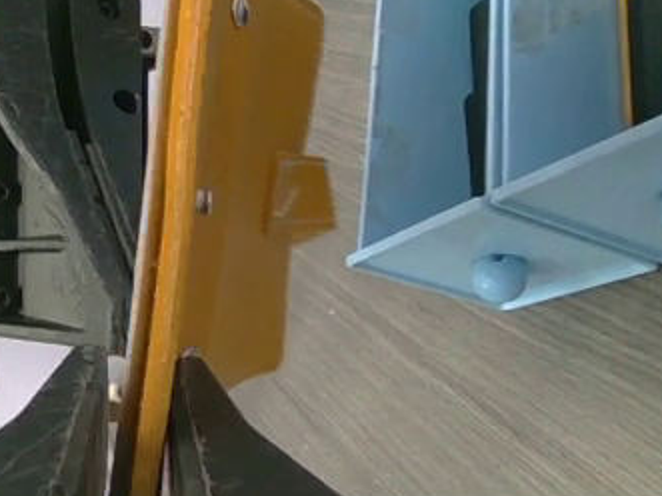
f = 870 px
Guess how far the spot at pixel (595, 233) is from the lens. 29.7 cm or so.
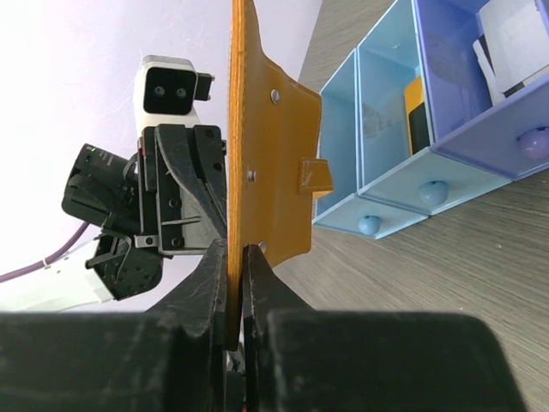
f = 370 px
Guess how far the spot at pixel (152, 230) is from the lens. 28.7 cm or so.
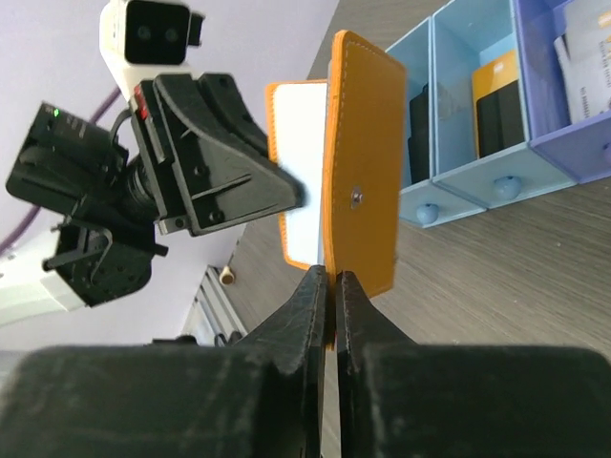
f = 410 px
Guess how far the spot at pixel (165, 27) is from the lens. 27.5 cm or so.
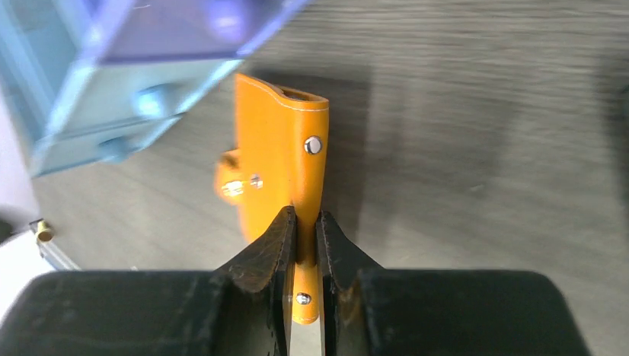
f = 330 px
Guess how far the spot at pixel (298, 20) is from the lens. 15.0 cm or so.
